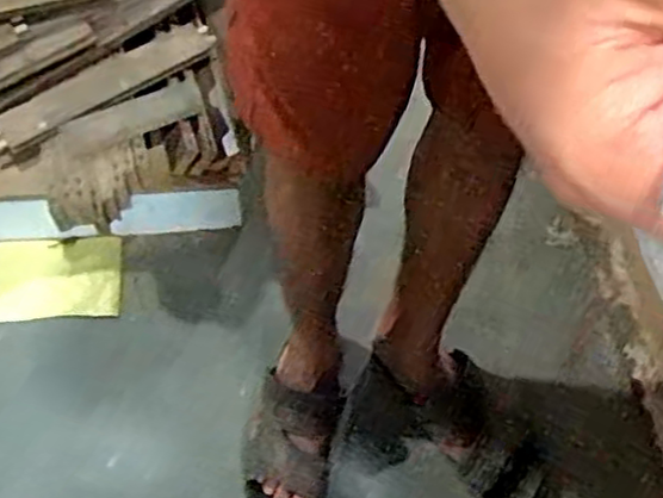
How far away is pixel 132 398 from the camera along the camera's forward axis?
42.87 inches

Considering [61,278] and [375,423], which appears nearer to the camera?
[375,423]

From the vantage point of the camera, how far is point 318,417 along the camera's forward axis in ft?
3.36

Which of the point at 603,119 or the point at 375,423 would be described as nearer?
the point at 603,119

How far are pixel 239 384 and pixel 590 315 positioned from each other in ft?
1.56

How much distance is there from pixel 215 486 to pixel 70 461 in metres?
0.18

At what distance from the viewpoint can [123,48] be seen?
44.68 inches

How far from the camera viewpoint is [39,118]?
1.06 metres

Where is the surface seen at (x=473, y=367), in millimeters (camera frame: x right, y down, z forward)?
(180, 150, 1070)

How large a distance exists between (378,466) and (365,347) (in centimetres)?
14.5

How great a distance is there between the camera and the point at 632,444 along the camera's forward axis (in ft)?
3.46

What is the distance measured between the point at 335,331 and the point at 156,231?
0.29 m

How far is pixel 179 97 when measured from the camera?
111.9 centimetres

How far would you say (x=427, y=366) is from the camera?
3.467 feet

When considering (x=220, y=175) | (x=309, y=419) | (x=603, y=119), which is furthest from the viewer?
(x=220, y=175)

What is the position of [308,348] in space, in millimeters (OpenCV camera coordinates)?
(-29, 123, 1043)

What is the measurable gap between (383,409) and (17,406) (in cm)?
46.0

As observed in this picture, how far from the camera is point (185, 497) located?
103.6 cm

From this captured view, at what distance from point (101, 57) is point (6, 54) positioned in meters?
0.12

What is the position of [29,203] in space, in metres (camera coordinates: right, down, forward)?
(-0.398, -0.060, 1.120)

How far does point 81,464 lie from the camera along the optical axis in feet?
3.42

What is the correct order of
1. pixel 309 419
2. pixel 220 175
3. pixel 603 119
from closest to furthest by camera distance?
pixel 603 119 < pixel 309 419 < pixel 220 175
